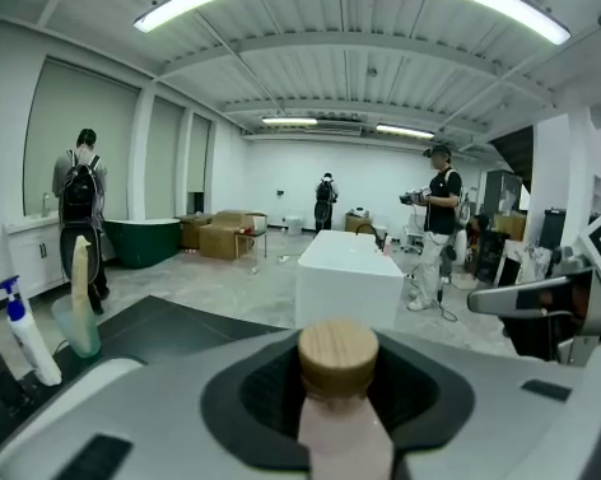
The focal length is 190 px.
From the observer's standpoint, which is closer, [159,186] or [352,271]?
[352,271]

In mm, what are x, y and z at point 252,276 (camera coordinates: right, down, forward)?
(-578, 442, 2293)

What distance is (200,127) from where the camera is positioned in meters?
3.436

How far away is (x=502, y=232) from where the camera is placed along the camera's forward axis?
1936 mm

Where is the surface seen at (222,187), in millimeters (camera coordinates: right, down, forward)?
(-1814, -1181, 4262)

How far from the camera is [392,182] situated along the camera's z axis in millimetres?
4179

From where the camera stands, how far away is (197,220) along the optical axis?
9.429 feet

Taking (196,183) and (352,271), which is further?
(196,183)

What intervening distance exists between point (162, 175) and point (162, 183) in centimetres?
15.0

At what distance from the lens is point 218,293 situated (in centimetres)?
187.0

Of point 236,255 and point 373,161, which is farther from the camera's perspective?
point 373,161

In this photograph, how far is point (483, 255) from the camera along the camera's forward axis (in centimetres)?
229.5

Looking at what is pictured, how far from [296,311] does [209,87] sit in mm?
3788

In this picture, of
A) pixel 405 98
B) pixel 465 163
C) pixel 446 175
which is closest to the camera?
pixel 446 175

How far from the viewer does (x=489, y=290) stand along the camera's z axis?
131mm

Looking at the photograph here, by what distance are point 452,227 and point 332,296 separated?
1264 millimetres

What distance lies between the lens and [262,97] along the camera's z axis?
10.323 ft

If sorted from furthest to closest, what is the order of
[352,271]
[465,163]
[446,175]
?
[465,163], [446,175], [352,271]

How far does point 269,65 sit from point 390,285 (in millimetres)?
3126

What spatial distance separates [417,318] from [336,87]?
3.424 meters

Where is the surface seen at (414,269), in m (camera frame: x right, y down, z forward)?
(1.772, 0.474, 2.648)

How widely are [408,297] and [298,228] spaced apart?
129.40 inches

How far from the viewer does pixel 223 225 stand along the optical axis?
113.06 inches
